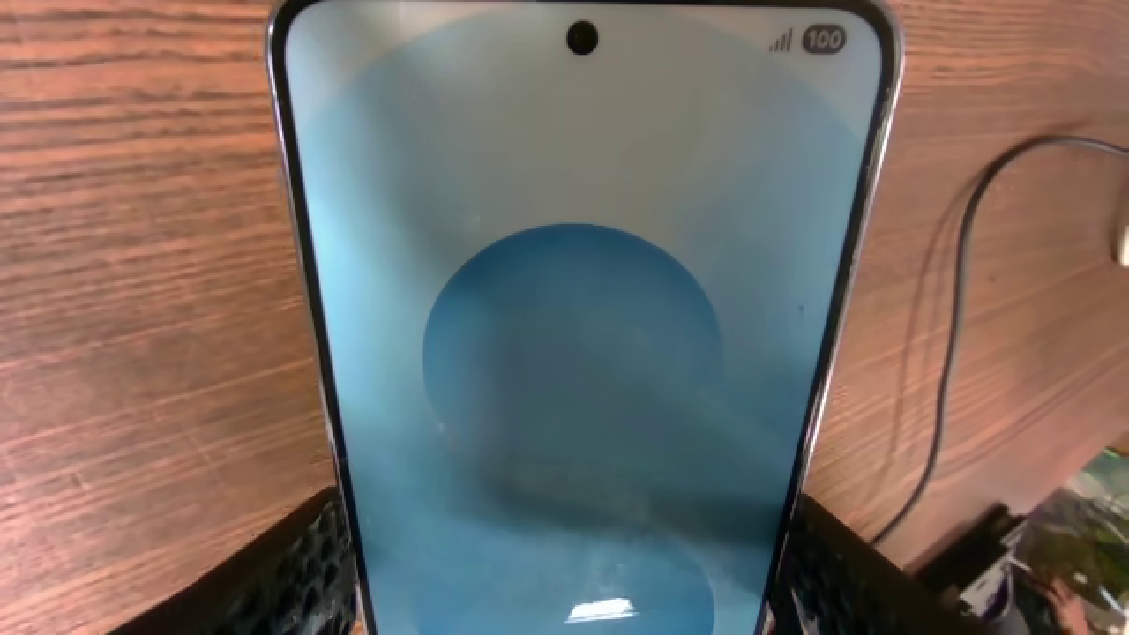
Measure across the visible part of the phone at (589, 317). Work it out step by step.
True size ≈ 7.5 cm
Opposite edges: (313, 317), (838, 317)
Size in the image = 838 - 313 = 525 px
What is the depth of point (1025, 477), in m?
0.486
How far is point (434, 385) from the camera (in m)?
0.084
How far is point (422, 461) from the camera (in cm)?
8.9
